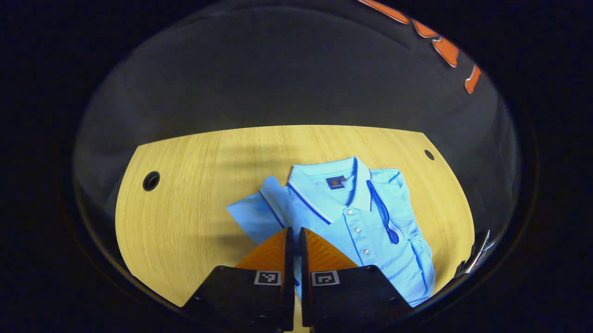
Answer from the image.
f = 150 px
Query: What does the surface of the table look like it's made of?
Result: It seems to be made of light-coloured wood or a wood-look laminate.
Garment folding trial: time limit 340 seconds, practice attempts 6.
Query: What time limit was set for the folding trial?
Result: 340 seconds
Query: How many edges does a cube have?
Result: 12 edges
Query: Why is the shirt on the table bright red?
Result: It isn't red; it's light blue.
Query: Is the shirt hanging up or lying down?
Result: Lying flat on the table
Query: What's the z-distance of the collar at pixel [331, 185] from the camera? (Unit: m)
Result: approx. 0.26 m
